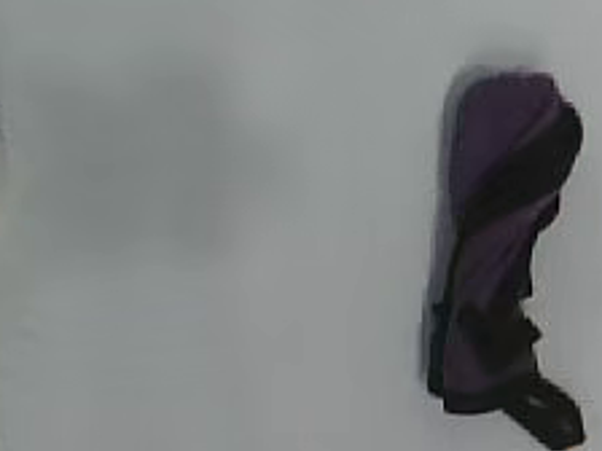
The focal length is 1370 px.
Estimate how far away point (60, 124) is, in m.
0.537
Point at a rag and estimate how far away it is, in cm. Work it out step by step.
Location: (493, 253)
Opposite edges: (499, 68), (502, 414)
Size in the image = √((502 - 499)² + (414 - 68)²) = 346 px
True size ≈ 12.7 cm
Depth = focal length × true size / size in the image = 1370 × 12.7 / 346 = 50.3 cm
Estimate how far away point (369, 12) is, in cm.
53.2
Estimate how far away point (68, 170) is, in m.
0.532
